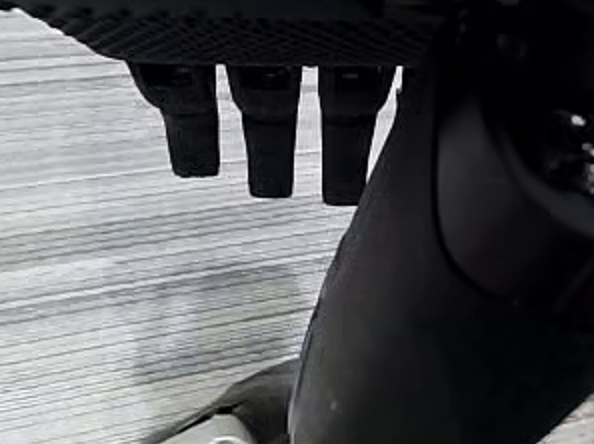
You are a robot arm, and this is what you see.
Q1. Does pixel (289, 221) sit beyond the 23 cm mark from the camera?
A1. Yes

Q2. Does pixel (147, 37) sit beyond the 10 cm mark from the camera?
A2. No

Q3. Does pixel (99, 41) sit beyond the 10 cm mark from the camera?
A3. No

